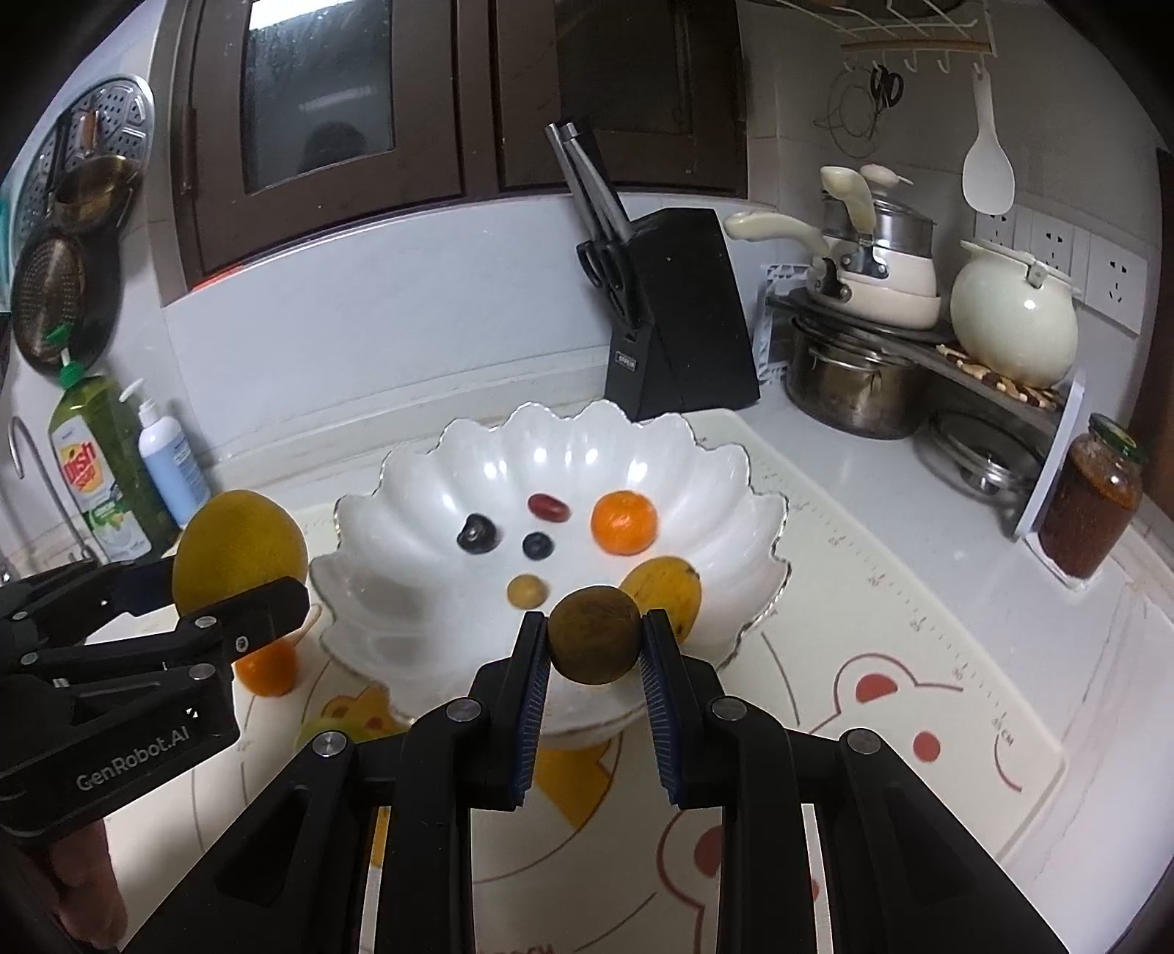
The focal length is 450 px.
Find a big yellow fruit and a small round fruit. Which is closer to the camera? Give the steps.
Big yellow fruit: pixel (666, 584), depth ≈ 24.0 cm
Small round fruit: pixel (593, 627), depth ≈ 10.8 cm
Depths: 10.8 < 24.0
Closer to the camera: small round fruit
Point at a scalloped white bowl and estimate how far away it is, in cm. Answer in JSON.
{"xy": [422, 610], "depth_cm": 27.5}
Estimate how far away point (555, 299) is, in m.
0.474
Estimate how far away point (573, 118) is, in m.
0.293
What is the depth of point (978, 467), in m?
0.319
